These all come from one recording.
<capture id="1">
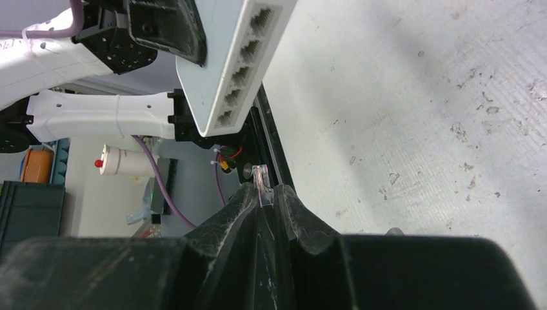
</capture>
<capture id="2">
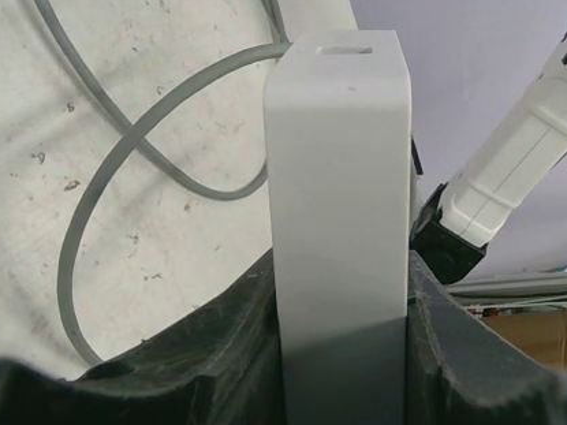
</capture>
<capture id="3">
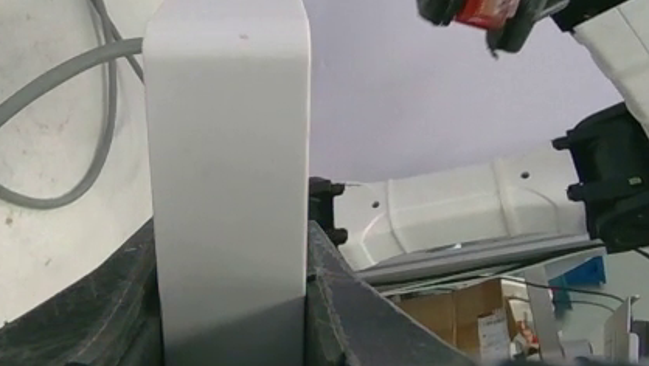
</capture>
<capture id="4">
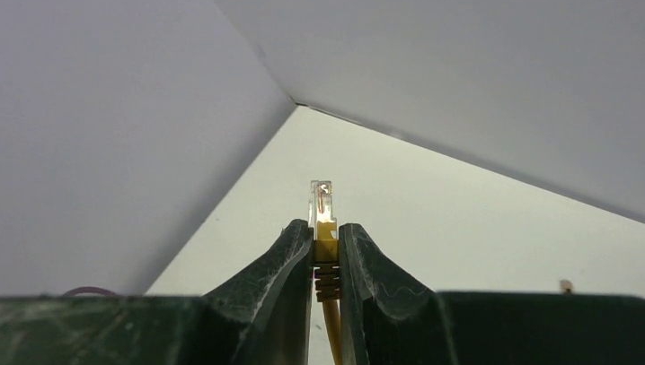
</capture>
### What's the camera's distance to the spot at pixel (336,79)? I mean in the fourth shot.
Around 28.1 inches.

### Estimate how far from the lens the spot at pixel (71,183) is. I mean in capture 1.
Around 85.0 inches.

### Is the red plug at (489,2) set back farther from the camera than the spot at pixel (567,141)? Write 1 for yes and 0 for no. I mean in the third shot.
0

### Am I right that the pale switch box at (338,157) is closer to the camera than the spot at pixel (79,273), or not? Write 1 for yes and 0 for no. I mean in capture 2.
1

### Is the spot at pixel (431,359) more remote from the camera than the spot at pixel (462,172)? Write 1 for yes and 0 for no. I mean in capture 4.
0

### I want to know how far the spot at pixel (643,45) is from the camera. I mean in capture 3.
Around 15.1 inches.

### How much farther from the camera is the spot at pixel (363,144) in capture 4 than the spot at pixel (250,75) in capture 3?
27.0 inches.

